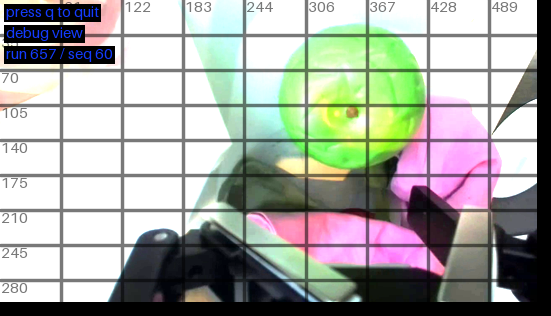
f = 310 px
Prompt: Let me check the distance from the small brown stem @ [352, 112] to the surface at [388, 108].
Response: 1.7 cm.

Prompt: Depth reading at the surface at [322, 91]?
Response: 15.3 cm.

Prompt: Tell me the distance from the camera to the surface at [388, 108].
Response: 15.2 cm.

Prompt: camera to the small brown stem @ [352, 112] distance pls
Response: 15.5 cm.

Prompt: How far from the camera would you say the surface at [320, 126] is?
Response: 15.8 cm.

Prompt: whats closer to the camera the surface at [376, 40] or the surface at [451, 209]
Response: The surface at [451, 209].

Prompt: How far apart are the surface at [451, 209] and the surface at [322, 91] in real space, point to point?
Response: 7.8 cm.

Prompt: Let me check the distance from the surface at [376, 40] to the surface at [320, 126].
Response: 5.1 cm.

